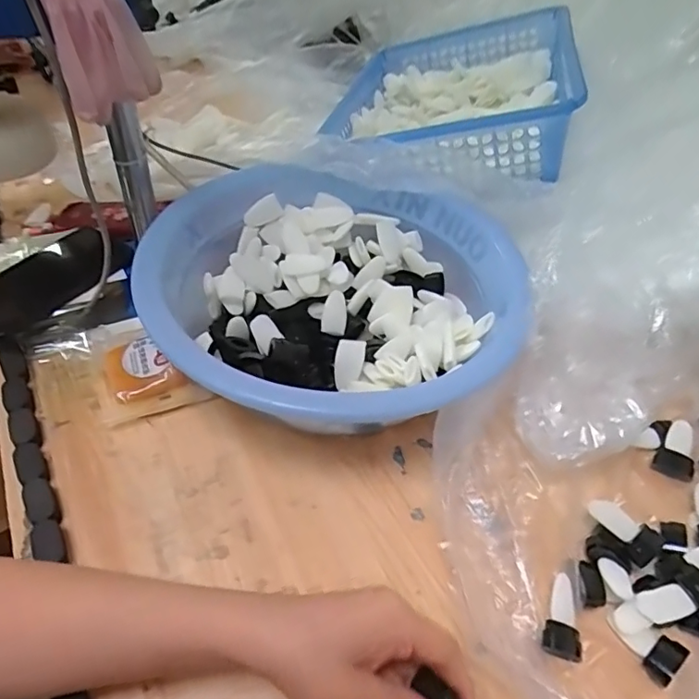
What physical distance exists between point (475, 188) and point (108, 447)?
0.465 metres

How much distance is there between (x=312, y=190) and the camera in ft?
1.946

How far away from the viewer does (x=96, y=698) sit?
325mm

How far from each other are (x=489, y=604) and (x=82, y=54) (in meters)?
0.546

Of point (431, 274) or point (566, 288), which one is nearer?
point (566, 288)

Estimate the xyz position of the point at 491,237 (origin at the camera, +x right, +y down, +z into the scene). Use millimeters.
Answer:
(142, -113, 529)

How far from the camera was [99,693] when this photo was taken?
0.326 meters

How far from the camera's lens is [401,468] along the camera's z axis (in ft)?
1.510

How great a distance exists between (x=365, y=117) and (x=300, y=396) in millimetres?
527

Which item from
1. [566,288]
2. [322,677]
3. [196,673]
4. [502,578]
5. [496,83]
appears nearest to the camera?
[322,677]

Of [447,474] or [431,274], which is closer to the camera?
[447,474]

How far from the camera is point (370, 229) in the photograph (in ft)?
1.943

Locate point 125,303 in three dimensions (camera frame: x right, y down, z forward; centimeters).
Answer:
(-23.2, -4.7, 54.6)

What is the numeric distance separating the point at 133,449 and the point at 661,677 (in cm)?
42.8

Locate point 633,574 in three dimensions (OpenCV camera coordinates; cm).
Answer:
(21.4, 16.9, 39.7)

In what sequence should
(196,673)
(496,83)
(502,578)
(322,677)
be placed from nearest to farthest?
(322,677)
(196,673)
(502,578)
(496,83)

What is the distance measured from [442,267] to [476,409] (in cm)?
23.3

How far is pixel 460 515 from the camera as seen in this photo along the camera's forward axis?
419mm

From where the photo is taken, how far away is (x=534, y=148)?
560 millimetres

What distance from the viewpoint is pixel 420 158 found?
587mm

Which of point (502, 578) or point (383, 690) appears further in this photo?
point (502, 578)

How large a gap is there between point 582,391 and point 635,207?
218mm

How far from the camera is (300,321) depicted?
550mm
